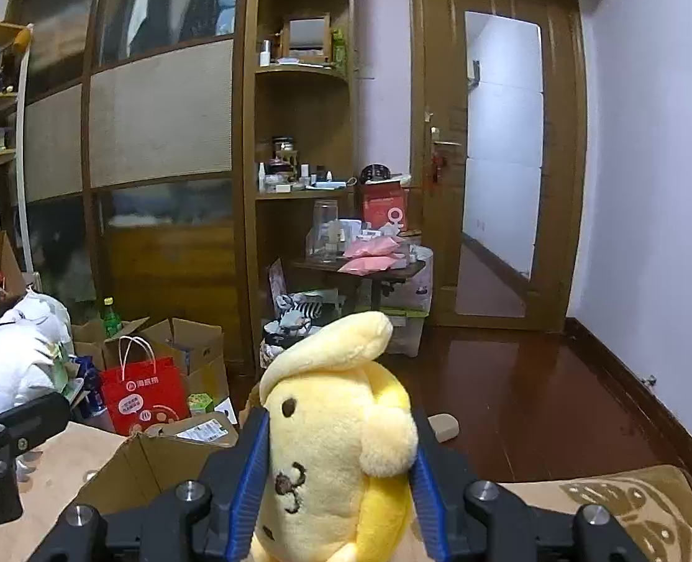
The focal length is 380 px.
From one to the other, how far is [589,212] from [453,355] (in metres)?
1.061

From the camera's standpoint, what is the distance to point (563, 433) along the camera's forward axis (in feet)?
3.703

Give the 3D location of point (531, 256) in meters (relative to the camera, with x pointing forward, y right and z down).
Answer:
(1.832, 0.961, -0.146)

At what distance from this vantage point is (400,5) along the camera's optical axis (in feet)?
4.952

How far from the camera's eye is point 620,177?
1400 mm

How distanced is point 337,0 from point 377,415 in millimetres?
1594

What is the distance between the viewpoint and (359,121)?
1683 mm

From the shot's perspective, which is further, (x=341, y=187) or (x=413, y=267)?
(x=341, y=187)

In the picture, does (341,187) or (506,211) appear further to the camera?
(506,211)

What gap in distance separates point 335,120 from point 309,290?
0.679 metres

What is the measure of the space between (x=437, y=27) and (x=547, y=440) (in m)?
1.835

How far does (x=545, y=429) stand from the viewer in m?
1.151

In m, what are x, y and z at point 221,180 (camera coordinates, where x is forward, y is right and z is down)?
(1.304, -0.444, -0.370)

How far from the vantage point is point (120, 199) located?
134.1cm

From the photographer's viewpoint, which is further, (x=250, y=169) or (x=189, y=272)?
(x=189, y=272)

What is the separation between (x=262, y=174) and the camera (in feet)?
4.072

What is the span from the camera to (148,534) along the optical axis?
0.055 m

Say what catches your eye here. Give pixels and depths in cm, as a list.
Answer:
- yellow plush dog [332, 454]: 9.5 cm
